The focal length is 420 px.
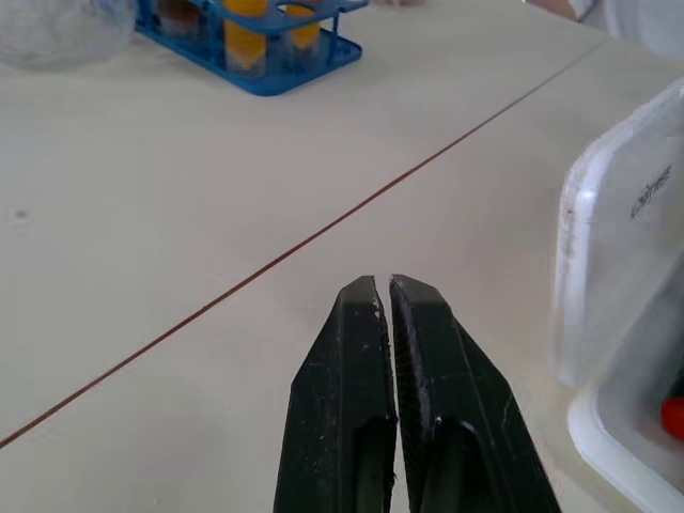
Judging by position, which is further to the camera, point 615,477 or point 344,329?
point 615,477

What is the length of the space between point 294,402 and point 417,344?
22 mm

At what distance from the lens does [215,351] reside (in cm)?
16.0

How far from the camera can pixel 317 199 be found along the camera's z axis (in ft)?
0.754

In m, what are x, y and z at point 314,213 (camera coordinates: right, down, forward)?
(-0.015, -0.023, 0.222)

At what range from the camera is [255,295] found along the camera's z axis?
0.594ft

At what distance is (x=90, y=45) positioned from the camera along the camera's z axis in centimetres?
28.8

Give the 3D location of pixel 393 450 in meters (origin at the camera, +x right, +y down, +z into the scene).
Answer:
(0.008, 0.029, 0.064)

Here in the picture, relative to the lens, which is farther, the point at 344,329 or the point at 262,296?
the point at 262,296

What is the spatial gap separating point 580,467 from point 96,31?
37.9 cm

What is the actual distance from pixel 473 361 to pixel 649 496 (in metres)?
0.124

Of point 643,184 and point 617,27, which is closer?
point 643,184

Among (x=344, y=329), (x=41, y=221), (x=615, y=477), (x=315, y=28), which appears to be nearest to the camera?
(x=344, y=329)

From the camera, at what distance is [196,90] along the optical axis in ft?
0.945

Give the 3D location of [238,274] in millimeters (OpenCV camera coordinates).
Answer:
(-46, 7, 187)

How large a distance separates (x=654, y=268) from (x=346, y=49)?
0.281 m

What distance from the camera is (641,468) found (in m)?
0.144

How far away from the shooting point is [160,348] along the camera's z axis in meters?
0.157

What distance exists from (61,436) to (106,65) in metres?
0.257

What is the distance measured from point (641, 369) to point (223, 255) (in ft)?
0.630

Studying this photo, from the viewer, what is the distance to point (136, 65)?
295 mm

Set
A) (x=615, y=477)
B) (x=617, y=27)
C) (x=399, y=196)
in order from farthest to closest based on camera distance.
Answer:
(x=617, y=27) > (x=399, y=196) > (x=615, y=477)

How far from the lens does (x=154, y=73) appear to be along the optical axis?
293mm
